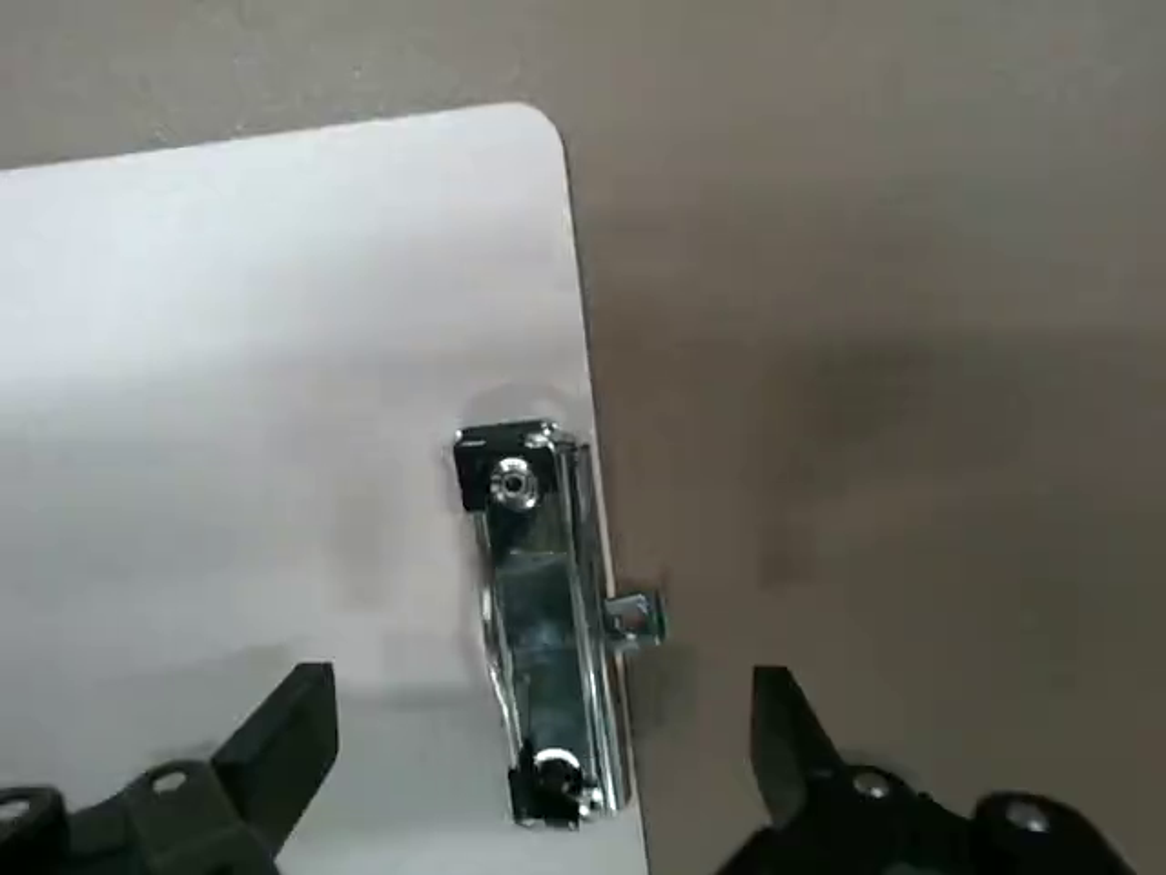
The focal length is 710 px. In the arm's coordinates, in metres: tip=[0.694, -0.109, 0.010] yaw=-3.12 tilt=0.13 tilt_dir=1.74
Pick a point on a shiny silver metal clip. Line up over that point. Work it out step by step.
Shiny silver metal clip: pixel (542, 620)
Spot straight below the gripper: (549, 673)
Error right in the image ≈ -0.001 m
Error up in the image ≈ 0.013 m
Image right, in the arm's axes = (cos(yaw), sin(yaw)) = (cos(-3.12), sin(-3.12)) = (-1.000, -0.022)
Image up, in the arm's axes = (-sin(yaw), cos(yaw)) = (0.022, -1.000)
Move = error right × image right + error up × image up = -0.001 × (-1.000, -0.022) + 0.013 × (0.022, -1.000) = (0.001, -0.013) m
Goal = tip + move = (0.694, -0.109) + (0.001, -0.013) = (0.695, -0.122) m
Distance to move = √(0.001² + (-0.013)²) = 0.013 m
Lined up before the move (within 0.02 m)? 0.013 < 0.02, so yes
